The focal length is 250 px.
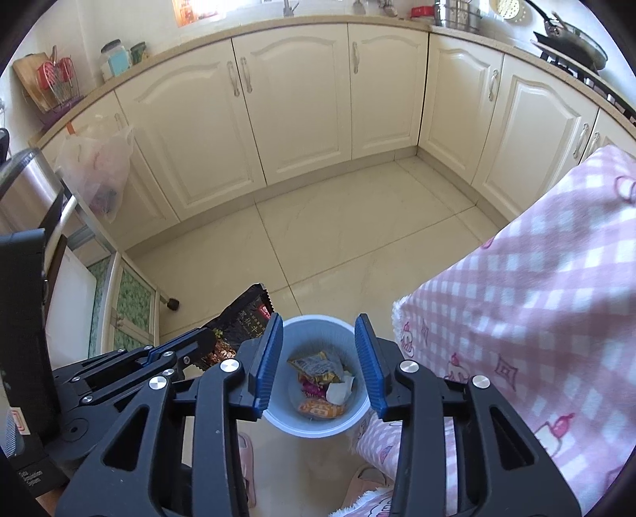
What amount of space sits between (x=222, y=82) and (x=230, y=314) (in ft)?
2.746

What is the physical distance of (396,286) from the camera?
81.4 cm

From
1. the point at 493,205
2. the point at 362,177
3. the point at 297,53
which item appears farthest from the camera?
the point at 362,177

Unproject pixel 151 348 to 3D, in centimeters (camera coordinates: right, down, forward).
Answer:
(-11.5, 6.2, 13.3)

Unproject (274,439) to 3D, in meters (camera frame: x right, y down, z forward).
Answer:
(-0.123, 0.514, 0.553)

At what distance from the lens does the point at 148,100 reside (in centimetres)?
55.5

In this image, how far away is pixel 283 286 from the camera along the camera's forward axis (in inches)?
33.69

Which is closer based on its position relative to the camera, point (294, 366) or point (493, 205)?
point (294, 366)

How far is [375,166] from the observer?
4.040 ft

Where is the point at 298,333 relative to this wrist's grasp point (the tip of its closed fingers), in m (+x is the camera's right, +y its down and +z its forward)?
(-0.042, 0.127, 0.391)

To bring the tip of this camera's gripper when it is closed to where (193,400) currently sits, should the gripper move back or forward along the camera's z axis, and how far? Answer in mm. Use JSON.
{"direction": "back", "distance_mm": 66}

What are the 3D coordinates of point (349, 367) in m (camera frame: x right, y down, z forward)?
(0.083, 0.281, 0.589)

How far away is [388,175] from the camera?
3.854ft

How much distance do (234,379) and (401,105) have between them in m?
1.277

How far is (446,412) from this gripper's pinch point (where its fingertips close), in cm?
8.0

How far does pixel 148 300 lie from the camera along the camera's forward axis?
2.179 feet

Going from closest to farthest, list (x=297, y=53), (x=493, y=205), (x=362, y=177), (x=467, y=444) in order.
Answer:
(x=467, y=444)
(x=297, y=53)
(x=493, y=205)
(x=362, y=177)

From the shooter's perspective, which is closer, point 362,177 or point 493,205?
point 493,205

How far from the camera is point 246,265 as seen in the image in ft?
3.033

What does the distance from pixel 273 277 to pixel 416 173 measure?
2.984 feet

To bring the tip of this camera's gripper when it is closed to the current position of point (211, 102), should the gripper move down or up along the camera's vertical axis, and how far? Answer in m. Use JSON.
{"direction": "up", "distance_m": 0.589}

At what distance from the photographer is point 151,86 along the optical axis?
0.524m

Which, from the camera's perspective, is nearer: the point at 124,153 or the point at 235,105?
the point at 124,153

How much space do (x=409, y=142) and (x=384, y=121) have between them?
24.4 centimetres

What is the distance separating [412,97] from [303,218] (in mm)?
826

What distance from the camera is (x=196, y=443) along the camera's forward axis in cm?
4.3

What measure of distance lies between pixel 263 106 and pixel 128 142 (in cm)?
51.2
